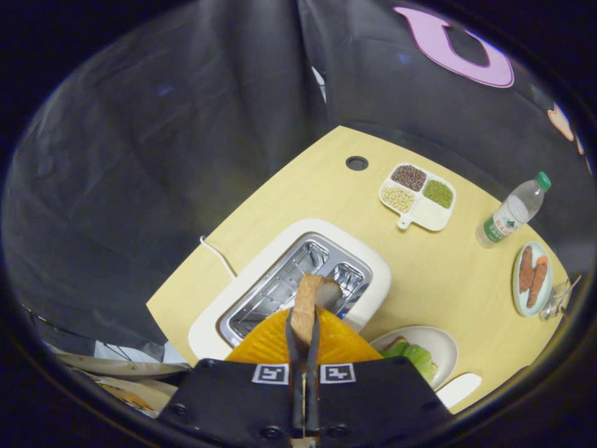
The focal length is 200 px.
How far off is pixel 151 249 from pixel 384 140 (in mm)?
856

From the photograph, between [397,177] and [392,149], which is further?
[392,149]

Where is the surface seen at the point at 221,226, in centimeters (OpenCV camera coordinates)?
(-17.5, 0.6, 44.1)

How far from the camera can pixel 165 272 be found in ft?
2.230

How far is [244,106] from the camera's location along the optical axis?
48.7cm

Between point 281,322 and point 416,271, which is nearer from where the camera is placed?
point 281,322

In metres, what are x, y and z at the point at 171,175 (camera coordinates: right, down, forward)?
(-0.368, -0.164, 0.496)

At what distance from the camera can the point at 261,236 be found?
399mm

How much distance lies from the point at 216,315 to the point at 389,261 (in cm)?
28.2

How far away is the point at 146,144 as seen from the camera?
1.252 ft

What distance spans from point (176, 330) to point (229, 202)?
512 millimetres

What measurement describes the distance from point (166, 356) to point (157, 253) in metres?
1.282

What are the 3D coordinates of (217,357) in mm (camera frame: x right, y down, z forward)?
(-77, 141, 139)

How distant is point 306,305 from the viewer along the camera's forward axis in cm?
11.8

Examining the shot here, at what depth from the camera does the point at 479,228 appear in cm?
29.7

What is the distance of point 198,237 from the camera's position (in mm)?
695

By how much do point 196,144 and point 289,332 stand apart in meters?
0.584

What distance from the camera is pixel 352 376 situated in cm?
5.3

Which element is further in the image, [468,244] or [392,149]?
[392,149]

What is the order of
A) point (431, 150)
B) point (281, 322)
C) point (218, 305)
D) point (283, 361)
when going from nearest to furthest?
point (283, 361) < point (281, 322) < point (218, 305) < point (431, 150)

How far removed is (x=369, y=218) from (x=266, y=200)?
8.95 inches

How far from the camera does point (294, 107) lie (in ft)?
1.805

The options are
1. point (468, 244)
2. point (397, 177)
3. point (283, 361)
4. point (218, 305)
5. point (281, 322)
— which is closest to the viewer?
point (283, 361)
